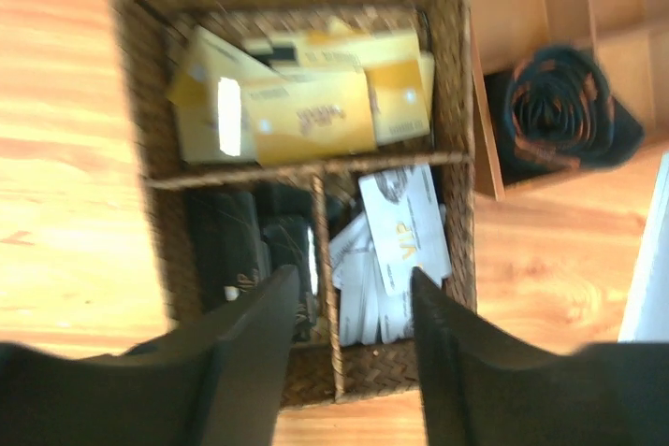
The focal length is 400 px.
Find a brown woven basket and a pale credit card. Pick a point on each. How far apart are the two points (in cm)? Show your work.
Brown woven basket: at (236, 19), depth ≈ 27.9 cm
Pale credit card: at (398, 191), depth ≈ 28.7 cm
Gap across the image ≈ 16.5 cm
Depth gap = 28.7 - 27.9 = 0.8 cm
Straight-line distance = √(gap across the image² + depth gap²) = √(16.5² + 0.8²) = 16.5 cm
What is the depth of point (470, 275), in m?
0.262
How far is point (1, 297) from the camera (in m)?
0.293
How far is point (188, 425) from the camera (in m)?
0.074
